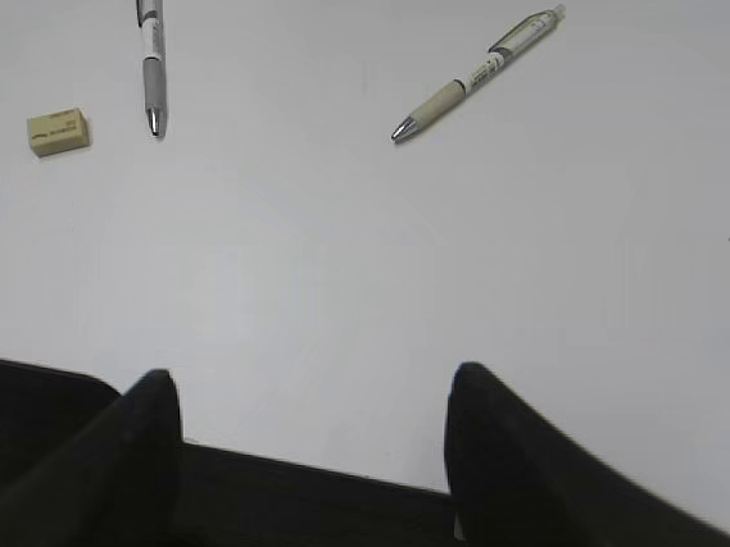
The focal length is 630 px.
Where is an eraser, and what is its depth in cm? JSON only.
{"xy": [58, 131], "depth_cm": 37.8}
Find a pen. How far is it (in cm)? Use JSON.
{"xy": [481, 71], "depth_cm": 38.4}
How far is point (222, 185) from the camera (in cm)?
37.2
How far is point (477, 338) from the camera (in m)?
0.329
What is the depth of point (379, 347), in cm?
33.0
